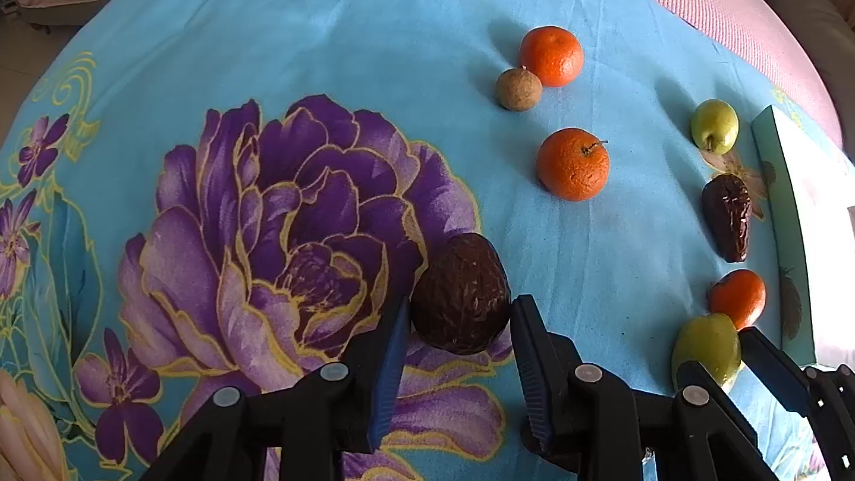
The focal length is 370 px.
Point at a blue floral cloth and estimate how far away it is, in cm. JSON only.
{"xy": [250, 154], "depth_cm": 14.6}
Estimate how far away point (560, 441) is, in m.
0.064
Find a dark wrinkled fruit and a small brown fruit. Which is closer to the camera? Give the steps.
Dark wrinkled fruit: pixel (461, 296), depth ≈ 11.7 cm
Small brown fruit: pixel (517, 87), depth ≈ 18.2 cm
Depths: 11.7 < 18.2
Closer to the camera: dark wrinkled fruit
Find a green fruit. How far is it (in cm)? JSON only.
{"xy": [716, 125], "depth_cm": 20.4}
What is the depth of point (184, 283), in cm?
11.8
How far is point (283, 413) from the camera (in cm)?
6.7
